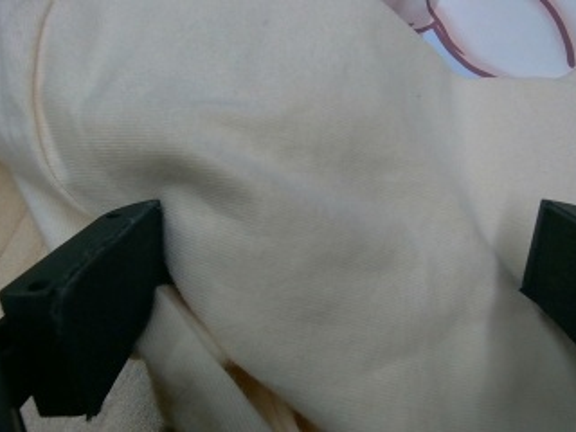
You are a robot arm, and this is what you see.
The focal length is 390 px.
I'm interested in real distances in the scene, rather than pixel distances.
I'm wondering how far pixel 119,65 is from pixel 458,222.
Approx. 9.4 cm.
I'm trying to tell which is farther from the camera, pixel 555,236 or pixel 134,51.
Pixel 134,51.
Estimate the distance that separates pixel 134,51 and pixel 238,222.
Approx. 5.5 cm.
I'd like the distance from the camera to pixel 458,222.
Approx. 9.3 cm.
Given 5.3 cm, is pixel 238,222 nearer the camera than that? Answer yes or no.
No.
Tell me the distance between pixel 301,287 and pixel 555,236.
Approx. 5.4 cm.
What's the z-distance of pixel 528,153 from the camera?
Approx. 9.9 cm.
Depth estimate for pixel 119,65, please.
Approx. 10.2 cm.
